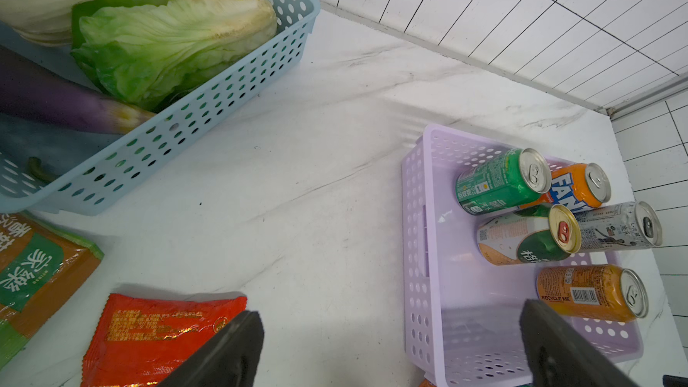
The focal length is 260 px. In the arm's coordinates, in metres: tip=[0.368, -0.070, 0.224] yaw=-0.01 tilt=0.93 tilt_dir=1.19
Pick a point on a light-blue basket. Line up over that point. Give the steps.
Light-blue basket: at (105, 165)
Spot straight below the gripper: (290, 293)
Error right in the image ≈ -0.148 m
Error up in the image ≈ 0.086 m
Image right, in the arm's axes = (cos(yaw), sin(yaw)) = (cos(-0.01), sin(-0.01)) = (1.000, -0.010)
Image up, in the arm's axes = (-sin(yaw), cos(yaw)) = (0.010, 1.000)
Move = error right × image right + error up × image up = -0.148 × (1.000, -0.010) + 0.086 × (0.010, 1.000) = (-0.147, 0.087) m
Target = tip + move = (0.368, -0.070) + (-0.147, 0.087) = (0.221, 0.017) m
Length of the move = √((-0.147)² + 0.087²) = 0.171 m
Lined up to begin with (within 0.02 m)? 0.171 ≥ 0.02, so no
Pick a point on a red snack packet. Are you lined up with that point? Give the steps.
Red snack packet: at (148, 335)
Spot straight below the gripper: (290, 293)
Error right in the image ≈ -0.108 m
Error up in the image ≈ -0.025 m
Image right, in the arm's axes = (cos(yaw), sin(yaw)) = (cos(-0.01), sin(-0.01)) = (1.000, -0.010)
Image up, in the arm's axes = (-sin(yaw), cos(yaw)) = (0.010, 1.000)
Move = error right × image right + error up × image up = -0.108 × (1.000, -0.010) + (-0.025) × (0.010, 1.000) = (-0.108, -0.024) m
Target = tip + move = (0.368, -0.070) + (-0.108, -0.024) = (0.260, -0.094) m
Length of the move = √((-0.108)² + (-0.024)²) = 0.111 m
Lined up (within 0.02 m)? 0.111 ≥ 0.02, so no
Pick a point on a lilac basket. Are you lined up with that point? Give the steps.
Lilac basket: at (465, 297)
Spot straight below the gripper: (290, 293)
Error right in the image ≈ 0.228 m
Error up in the image ≈ -0.009 m
Image right, in the arm's axes = (cos(yaw), sin(yaw)) = (cos(-0.01), sin(-0.01)) = (1.000, -0.010)
Image up, in the arm's axes = (-sin(yaw), cos(yaw)) = (0.010, 1.000)
Move = error right × image right + error up × image up = 0.228 × (1.000, -0.010) + (-0.009) × (0.010, 1.000) = (0.228, -0.011) m
Target = tip + move = (0.368, -0.070) + (0.228, -0.011) = (0.596, -0.081) m
Length of the move = √(0.228² + (-0.011)²) = 0.228 m
Lined up (within 0.02 m)? 0.228 ≥ 0.02, so no
